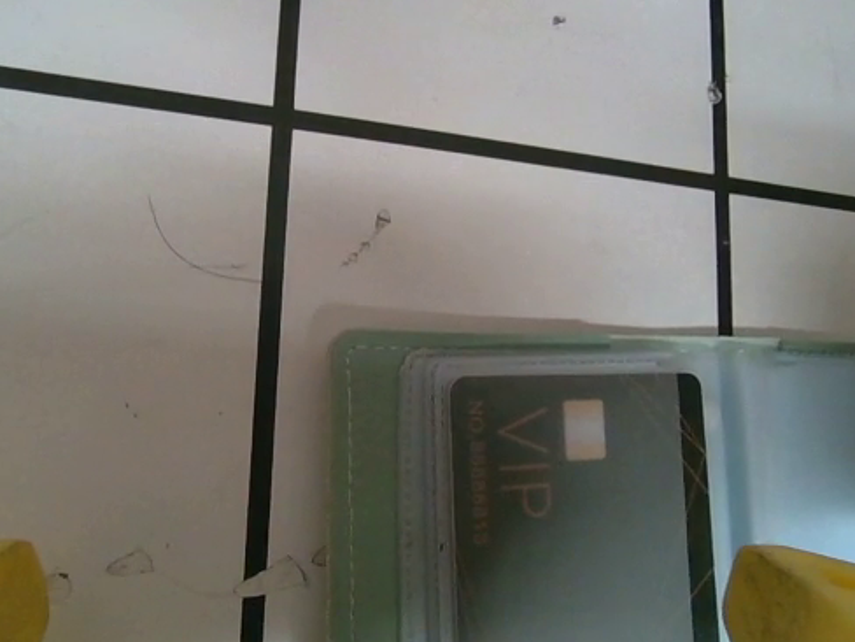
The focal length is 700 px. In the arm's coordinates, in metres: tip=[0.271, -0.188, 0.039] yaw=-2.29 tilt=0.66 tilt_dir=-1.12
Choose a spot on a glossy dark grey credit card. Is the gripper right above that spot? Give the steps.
Glossy dark grey credit card: at (586, 593)
Where the gripper would land: (333, 541)
Offset right in the image ≈ 0.045 m
Offset up in the image ≈ -0.009 m
Image right, in the arm's axes = (cos(yaw), sin(yaw)) = (cos(-2.29), sin(-2.29)) = (-0.659, -0.752)
Image up, in the arm's axes = (-sin(yaw), cos(yaw)) = (0.752, -0.659)
Move = offset right × image right + offset up × image up = 0.045 × (-0.659, -0.752) + (-0.009) × (0.752, -0.659) = (-0.036, -0.028) m
Target = tip + move = (0.271, -0.188) + (-0.036, -0.028) = (0.235, -0.216) m
Distance to move = √((-0.036)² + (-0.028)²) = 0.046 m
Lined up (within 0.02 m)? 0.046 ≥ 0.02, so no
